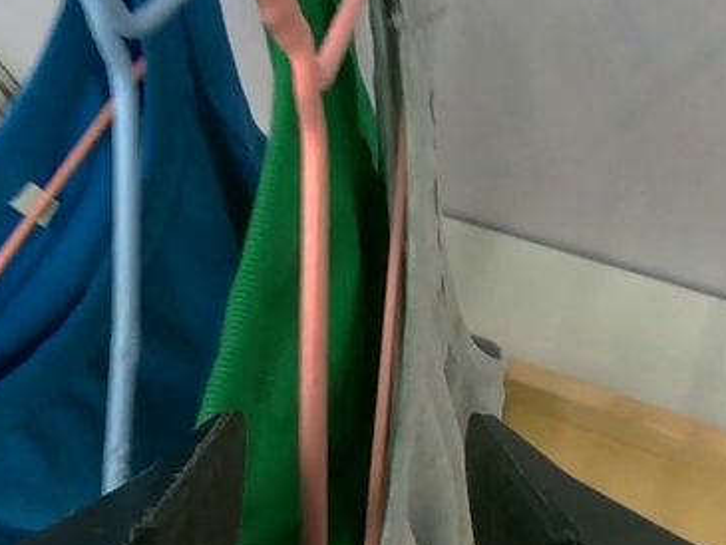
closest between the spot at pixel <261, 267> and the spot at pixel <64, 398> = the spot at pixel <261, 267>
the spot at pixel <416, 193> vs the spot at pixel <715, 195> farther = the spot at pixel <715, 195>
viewer distance to the spot at pixel <663, 195> = 0.532 meters
the spot at pixel <615, 191> z distance from camera = 0.550 meters
the spot at pixel <285, 331> observed depth = 0.211 meters
